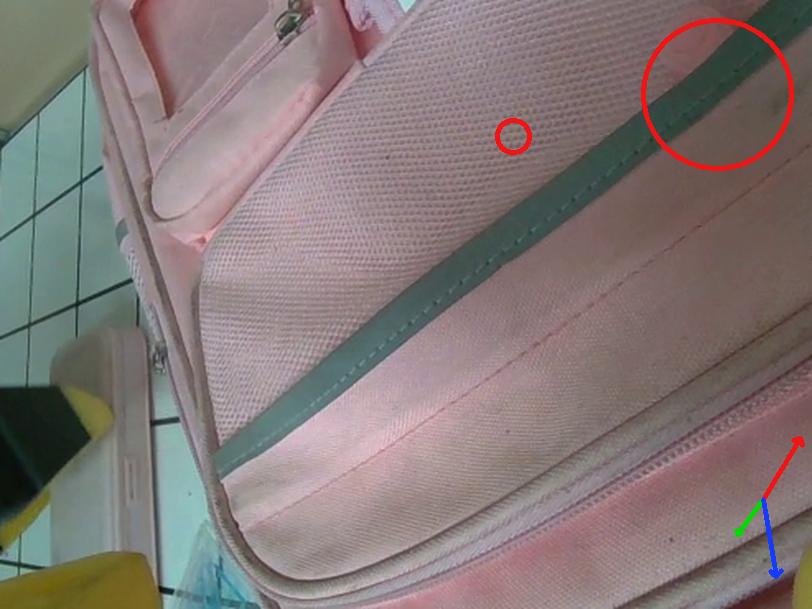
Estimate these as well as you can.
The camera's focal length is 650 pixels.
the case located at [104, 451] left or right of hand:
left
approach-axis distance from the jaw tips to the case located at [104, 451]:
25.5 cm
